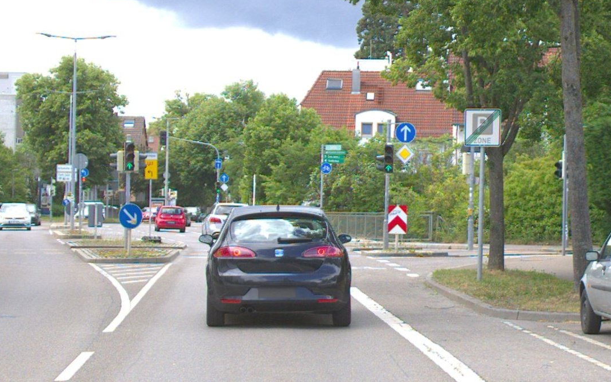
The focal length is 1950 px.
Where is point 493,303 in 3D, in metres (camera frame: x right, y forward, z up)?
(2.62, 26.96, -1.55)

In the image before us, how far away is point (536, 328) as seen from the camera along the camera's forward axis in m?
23.6

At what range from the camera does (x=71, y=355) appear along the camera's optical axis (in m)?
19.2

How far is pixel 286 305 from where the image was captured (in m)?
22.3

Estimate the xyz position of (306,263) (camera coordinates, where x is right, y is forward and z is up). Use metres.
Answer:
(0.01, 22.17, -0.82)

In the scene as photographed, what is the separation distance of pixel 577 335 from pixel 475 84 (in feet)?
43.6

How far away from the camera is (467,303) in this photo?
93.9 ft

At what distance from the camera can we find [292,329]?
23131mm

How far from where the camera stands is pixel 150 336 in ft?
71.5

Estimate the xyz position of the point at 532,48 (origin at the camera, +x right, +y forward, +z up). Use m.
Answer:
(3.44, 29.61, 2.15)

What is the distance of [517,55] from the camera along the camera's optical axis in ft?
96.5

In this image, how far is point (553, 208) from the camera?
66.1 m

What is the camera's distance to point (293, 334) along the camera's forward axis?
22081mm

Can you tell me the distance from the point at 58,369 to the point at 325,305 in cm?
518
